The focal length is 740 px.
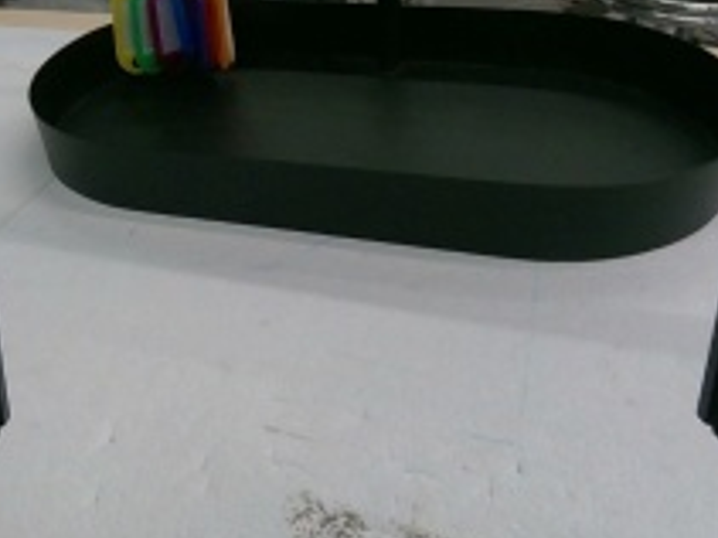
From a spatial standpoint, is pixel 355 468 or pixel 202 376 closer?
pixel 355 468

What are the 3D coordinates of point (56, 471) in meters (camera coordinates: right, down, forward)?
(-0.079, 0.053, 0.187)

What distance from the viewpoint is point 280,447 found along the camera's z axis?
0.195 metres

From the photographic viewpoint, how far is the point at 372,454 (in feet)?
0.637

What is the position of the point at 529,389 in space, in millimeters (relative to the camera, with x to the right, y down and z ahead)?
(46, 33, 212)

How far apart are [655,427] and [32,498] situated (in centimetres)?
16.1

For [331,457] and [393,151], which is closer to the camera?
[331,457]

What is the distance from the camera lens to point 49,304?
240 mm

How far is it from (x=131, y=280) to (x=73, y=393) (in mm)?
52

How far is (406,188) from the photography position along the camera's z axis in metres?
0.250

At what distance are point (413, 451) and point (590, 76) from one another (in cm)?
23.1

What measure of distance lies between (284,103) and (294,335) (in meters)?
0.159

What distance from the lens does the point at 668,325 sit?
0.233 metres

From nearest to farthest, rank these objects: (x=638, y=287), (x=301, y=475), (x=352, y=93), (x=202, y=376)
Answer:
(x=301, y=475) < (x=202, y=376) < (x=638, y=287) < (x=352, y=93)

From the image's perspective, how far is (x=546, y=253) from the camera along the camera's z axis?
0.840 feet

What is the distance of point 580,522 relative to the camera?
0.180 meters

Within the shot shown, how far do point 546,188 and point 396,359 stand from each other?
0.239 ft

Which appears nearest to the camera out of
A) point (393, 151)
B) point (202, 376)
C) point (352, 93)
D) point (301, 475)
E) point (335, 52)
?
point (301, 475)

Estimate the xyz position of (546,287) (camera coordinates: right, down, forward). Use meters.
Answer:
(0.059, 0.006, 0.247)

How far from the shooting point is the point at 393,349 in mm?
225

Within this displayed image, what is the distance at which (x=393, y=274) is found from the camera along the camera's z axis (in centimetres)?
25.3

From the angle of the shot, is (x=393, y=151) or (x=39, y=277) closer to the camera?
(x=39, y=277)

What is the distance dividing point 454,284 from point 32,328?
0.139 metres
